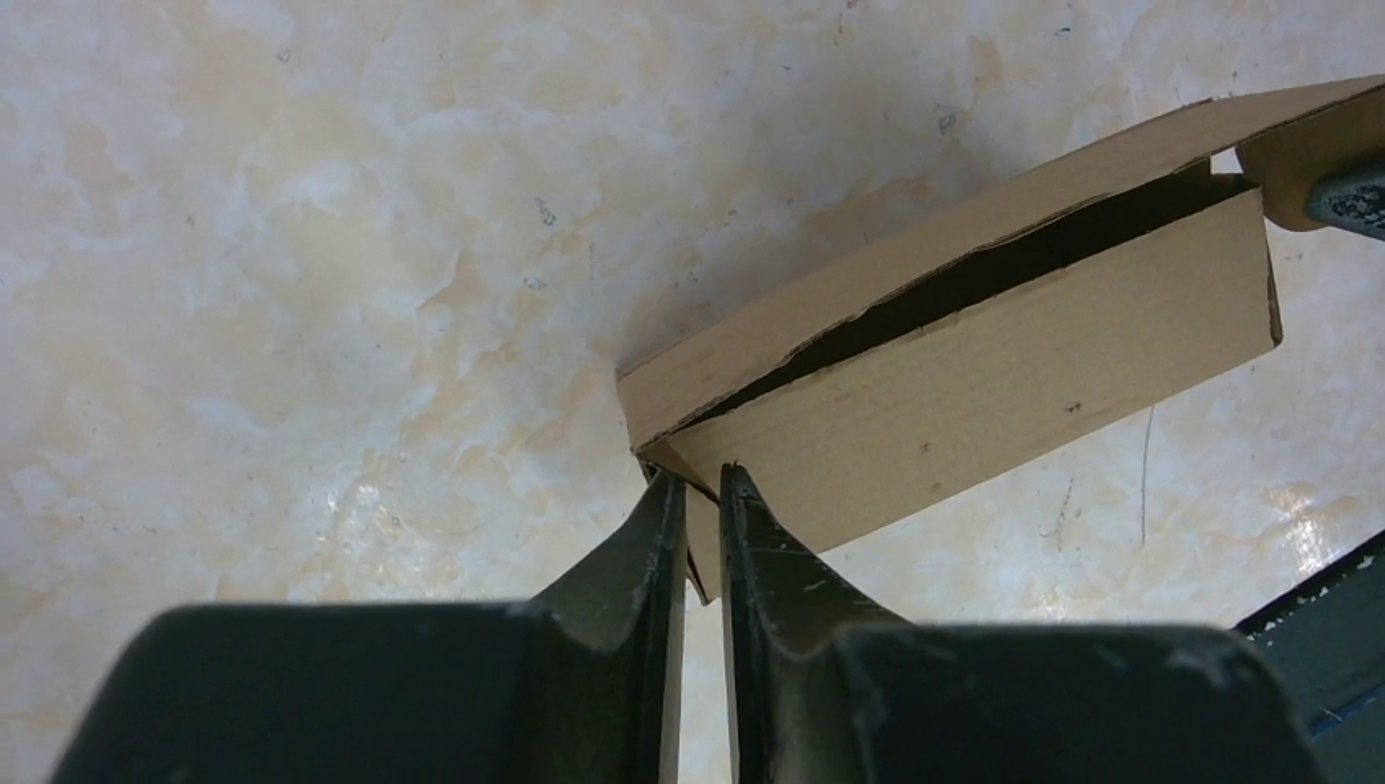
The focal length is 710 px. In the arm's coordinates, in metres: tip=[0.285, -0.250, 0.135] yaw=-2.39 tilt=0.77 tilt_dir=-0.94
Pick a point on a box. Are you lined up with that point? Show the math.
Box: at (1070, 298)
Going straight down, the gripper lands at: (692, 459)
Error right in the image ≈ 0.099 m
Error up in the image ≈ 0.040 m
Image right, in the arm's axes = (cos(yaw), sin(yaw)) = (cos(-2.39), sin(-2.39)) = (-0.731, -0.683)
Image up, in the arm's axes = (-sin(yaw), cos(yaw)) = (0.683, -0.731)
Move = error right * image right + error up * image up = 0.099 * (-0.731, -0.683) + 0.040 * (0.683, -0.731) = (-0.045, -0.097) m
Target = tip + move = (0.285, -0.250) + (-0.045, -0.097) = (0.240, -0.347) m
Distance to move = sqrt((-0.045)^2 + (-0.097)^2) = 0.107 m
Lined up (within 0.02 m)? 0.107 >= 0.02, so no
